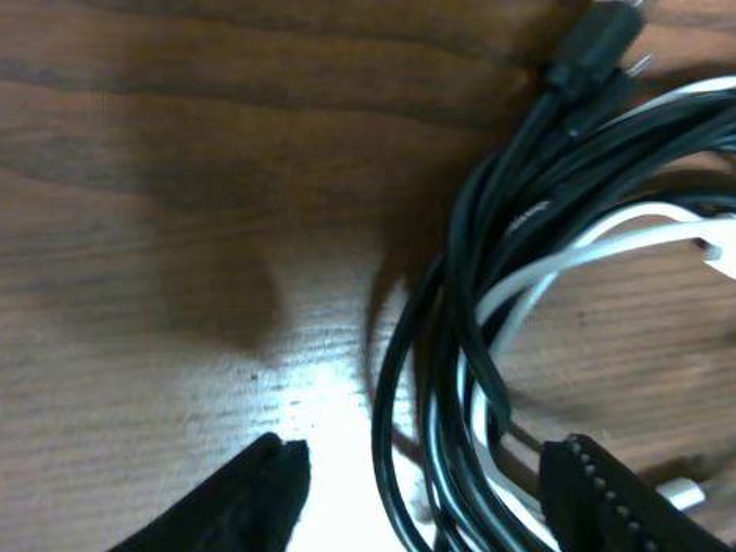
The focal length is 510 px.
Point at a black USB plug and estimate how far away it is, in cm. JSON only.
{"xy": [606, 30], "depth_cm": 10.6}
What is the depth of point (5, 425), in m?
0.109
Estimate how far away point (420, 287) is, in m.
0.116
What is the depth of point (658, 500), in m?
0.068
